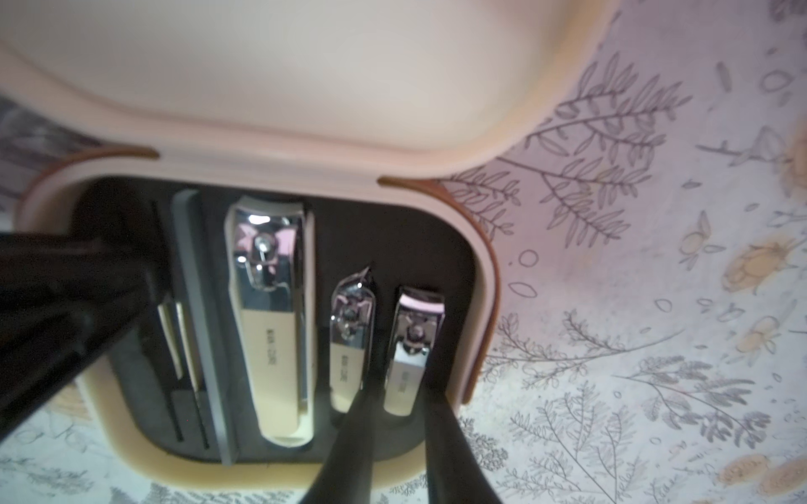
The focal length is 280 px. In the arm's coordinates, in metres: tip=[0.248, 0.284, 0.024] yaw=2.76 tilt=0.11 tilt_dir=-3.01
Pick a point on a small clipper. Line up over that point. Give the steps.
Small clipper: at (421, 307)
Going straight down, the gripper lands at: (400, 405)
Offset right in the picture ~ 0.006 m
Offset up in the picture ~ 0.037 m
Picture right, in the arm's axes = (cos(yaw), sin(yaw)) = (cos(2.76), sin(2.76)) = (-0.928, 0.372)
Picture up, in the arm's axes = (-sin(yaw), cos(yaw)) = (-0.372, -0.928)
Move = offset right * picture right + offset up * picture up = 0.006 * (-0.928, 0.372) + 0.037 * (-0.372, -0.928) = (-0.019, -0.032) m
New position = tip + move = (0.248, 0.284) + (-0.019, -0.032) = (0.229, 0.252) m
Length of the move = sqrt((-0.019)**2 + (-0.032)**2) = 0.037 m
Already lined up (within 0.02 m)? 0.037 >= 0.02, so no
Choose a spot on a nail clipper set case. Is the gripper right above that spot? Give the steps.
Nail clipper set case: at (262, 233)
Going straight down, the gripper lands at: (400, 405)
Offset right in the picture ~ -0.032 m
Offset up in the picture ~ 0.061 m
Picture right, in the arm's axes = (cos(yaw), sin(yaw)) = (cos(2.76), sin(2.76)) = (-0.928, 0.372)
Picture up, in the arm's axes = (-sin(yaw), cos(yaw)) = (-0.372, -0.928)
Move = offset right * picture right + offset up * picture up = -0.032 * (-0.928, 0.372) + 0.061 * (-0.372, -0.928) = (0.007, -0.069) m
New position = tip + move = (0.248, 0.284) + (0.007, -0.069) = (0.255, 0.215) m
Length of the move = sqrt(0.007**2 + (-0.069)**2) = 0.069 m
Lined up (within 0.02 m)? 0.069 >= 0.02, so no
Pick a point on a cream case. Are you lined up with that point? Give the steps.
Cream case: at (320, 100)
Going straight down, the gripper lands at: (400, 405)
Offset right in the picture ~ -0.018 m
Offset up in the picture ~ 0.088 m
Picture right, in the arm's axes = (cos(yaw), sin(yaw)) = (cos(2.76), sin(2.76)) = (-0.928, 0.372)
Picture up, in the arm's axes = (-sin(yaw), cos(yaw)) = (-0.372, -0.928)
Move = offset right * picture right + offset up * picture up = -0.018 * (-0.928, 0.372) + 0.088 * (-0.372, -0.928) = (-0.016, -0.088) m
New position = tip + move = (0.248, 0.284) + (-0.016, -0.088) = (0.232, 0.196) m
Length of the move = sqrt((-0.016)**2 + (-0.088)**2) = 0.089 m
Lined up (within 0.02 m)? 0.089 >= 0.02, so no
